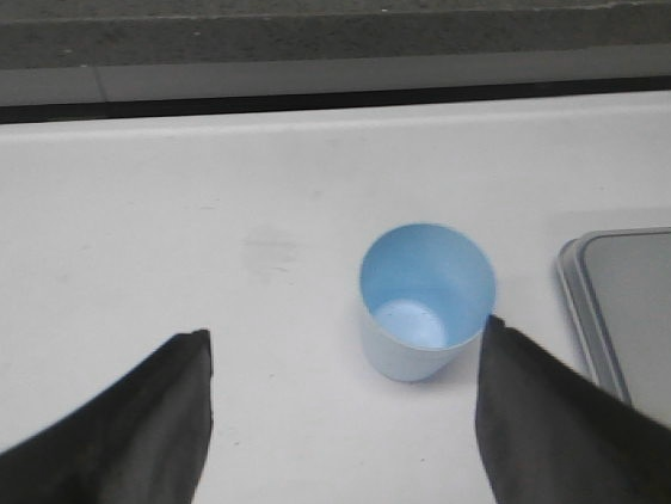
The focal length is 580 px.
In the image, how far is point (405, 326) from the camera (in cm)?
39.0

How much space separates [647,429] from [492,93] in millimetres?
463

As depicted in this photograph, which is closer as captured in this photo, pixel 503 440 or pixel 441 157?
pixel 503 440

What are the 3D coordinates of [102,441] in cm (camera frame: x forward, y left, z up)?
(7.6, 2.9, -2.4)

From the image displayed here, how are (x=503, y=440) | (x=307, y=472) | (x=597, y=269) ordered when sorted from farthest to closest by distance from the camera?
1. (x=597, y=269)
2. (x=307, y=472)
3. (x=503, y=440)

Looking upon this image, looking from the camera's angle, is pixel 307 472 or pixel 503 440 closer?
pixel 503 440

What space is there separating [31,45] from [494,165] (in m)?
0.342

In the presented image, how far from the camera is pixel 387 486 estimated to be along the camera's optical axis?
33.5 cm

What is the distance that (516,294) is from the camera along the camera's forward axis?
40.2 centimetres

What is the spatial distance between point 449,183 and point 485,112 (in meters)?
0.084

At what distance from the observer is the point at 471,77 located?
48.3 centimetres

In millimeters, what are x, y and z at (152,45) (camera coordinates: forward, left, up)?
(401, 125, 141)

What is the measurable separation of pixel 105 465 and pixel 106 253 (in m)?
0.352

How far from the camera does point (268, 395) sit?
35.9cm

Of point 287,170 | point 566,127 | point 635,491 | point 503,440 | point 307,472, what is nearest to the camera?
point 635,491

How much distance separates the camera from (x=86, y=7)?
0.385 meters

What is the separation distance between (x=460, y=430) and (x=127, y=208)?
27.1 cm

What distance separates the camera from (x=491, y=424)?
0.369 feet

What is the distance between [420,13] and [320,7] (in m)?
0.069

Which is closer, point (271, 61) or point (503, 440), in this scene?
point (503, 440)

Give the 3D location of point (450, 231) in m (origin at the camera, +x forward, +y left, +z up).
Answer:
(0.335, -0.066, 0.012)

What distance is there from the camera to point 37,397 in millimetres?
352

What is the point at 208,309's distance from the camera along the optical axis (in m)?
0.385
